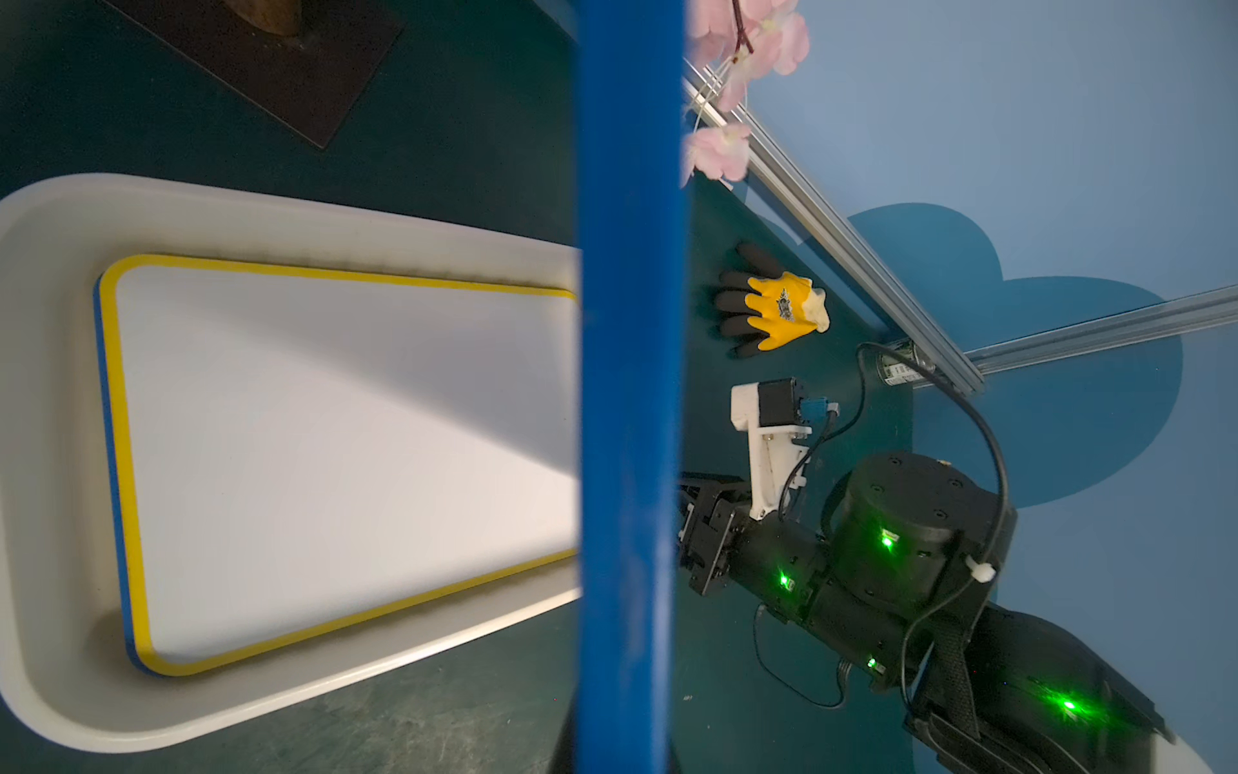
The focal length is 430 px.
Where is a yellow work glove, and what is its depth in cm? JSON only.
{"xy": [776, 304], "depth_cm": 55.8}
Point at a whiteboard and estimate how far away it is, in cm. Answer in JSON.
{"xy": [342, 417], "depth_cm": 23.1}
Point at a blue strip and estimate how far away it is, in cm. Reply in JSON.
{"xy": [113, 479], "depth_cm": 18.4}
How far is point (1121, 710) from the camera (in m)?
0.201
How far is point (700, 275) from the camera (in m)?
0.522
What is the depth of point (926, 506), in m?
0.215
